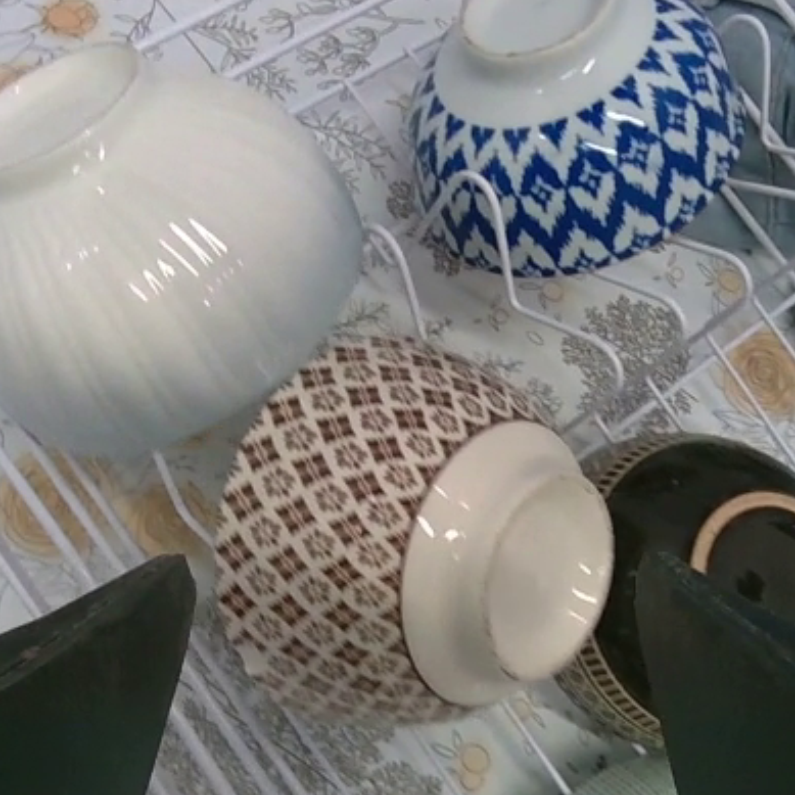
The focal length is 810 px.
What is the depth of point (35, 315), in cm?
18.5
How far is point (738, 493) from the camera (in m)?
0.239
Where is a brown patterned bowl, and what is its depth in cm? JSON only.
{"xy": [415, 542], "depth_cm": 18.1}
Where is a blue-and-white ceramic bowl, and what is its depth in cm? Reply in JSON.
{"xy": [579, 88], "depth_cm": 22.9}
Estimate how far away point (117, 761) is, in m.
0.114
